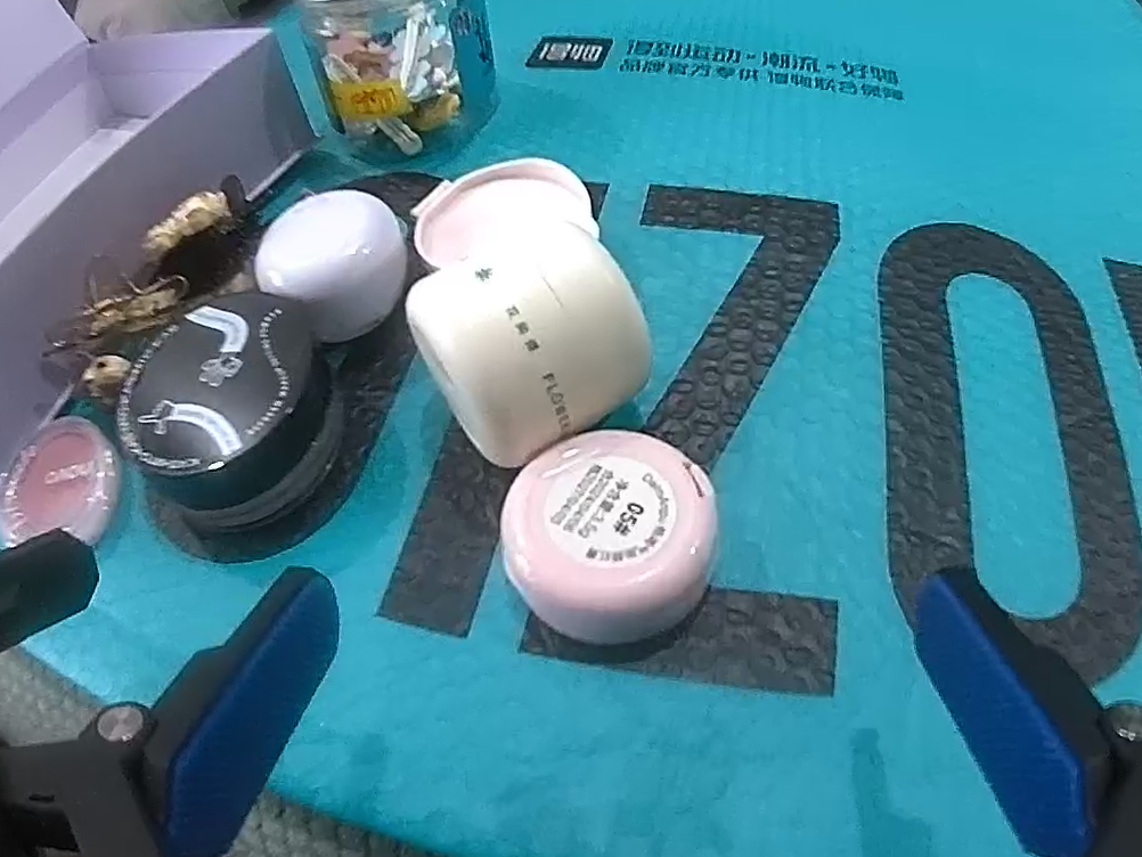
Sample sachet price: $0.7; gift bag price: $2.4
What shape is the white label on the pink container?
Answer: The white label is round.
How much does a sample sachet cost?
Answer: $0.7
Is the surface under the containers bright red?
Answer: No, it is teal with dark lettering.
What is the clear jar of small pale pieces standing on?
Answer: The teal surface
how wide is the pink pot seen at [609, 532], more than 0.02 m? Write 1 for yes and 0 for no.
Answer: 1
